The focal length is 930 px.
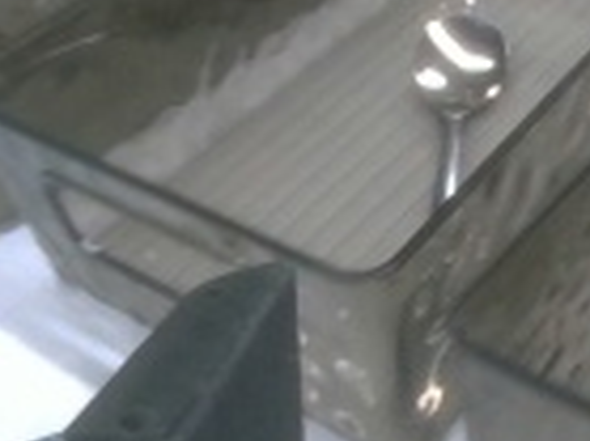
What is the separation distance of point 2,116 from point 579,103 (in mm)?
152

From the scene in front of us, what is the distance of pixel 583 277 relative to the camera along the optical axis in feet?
0.73

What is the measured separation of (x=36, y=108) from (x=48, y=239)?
0.131 ft

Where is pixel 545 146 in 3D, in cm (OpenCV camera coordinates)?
(6.4, -1.9, 23.1)

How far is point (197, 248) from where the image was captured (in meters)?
0.23

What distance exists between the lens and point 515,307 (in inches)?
7.82

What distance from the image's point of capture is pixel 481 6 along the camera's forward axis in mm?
403

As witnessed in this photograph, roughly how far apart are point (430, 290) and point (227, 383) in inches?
5.45

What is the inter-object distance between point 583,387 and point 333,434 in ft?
0.23

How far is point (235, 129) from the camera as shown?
36.7cm

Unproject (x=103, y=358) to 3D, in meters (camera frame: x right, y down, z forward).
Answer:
(-0.056, 0.043, 0.297)

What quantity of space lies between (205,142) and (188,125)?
0.42 inches

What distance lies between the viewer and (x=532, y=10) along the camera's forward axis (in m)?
0.40

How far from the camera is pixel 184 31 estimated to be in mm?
338

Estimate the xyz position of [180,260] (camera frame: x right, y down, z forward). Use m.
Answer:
(-0.029, 0.011, 0.260)

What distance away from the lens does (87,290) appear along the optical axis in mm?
313

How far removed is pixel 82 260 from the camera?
298 mm

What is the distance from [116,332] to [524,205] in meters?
0.14
